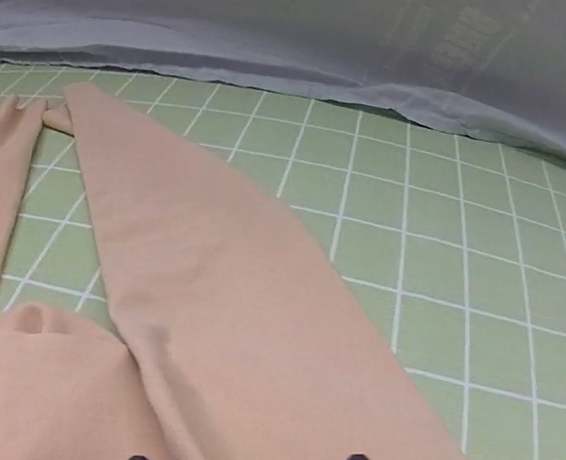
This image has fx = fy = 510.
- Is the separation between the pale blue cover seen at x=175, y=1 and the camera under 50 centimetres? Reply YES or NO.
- YES
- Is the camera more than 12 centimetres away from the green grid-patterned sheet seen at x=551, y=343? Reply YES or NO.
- YES
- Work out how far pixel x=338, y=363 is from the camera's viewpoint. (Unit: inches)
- The depth is 8.5 inches.
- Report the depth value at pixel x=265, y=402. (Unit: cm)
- About 18.3 centimetres from the camera.
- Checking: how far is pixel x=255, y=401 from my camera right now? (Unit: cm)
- Roughly 18.2 centimetres.
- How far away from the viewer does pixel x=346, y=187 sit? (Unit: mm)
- It's 317 millimetres away.
